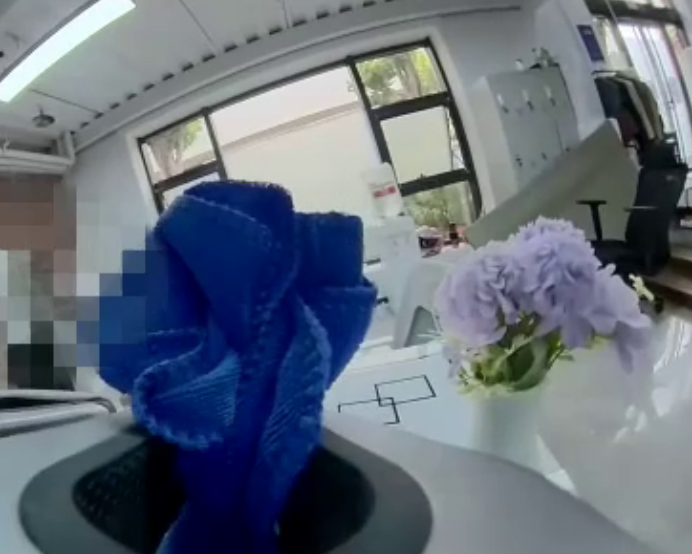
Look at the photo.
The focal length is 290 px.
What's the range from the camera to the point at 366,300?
9 cm
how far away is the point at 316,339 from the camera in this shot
8 cm
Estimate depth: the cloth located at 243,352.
7 cm
